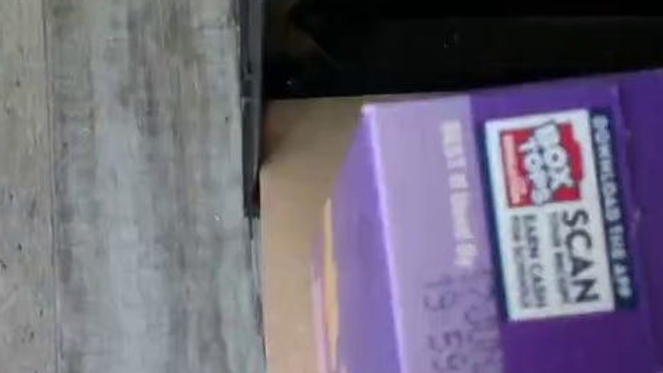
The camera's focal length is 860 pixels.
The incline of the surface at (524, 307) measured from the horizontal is 5 deg.
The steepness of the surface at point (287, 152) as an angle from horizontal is 5 deg.
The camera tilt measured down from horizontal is 77 deg.
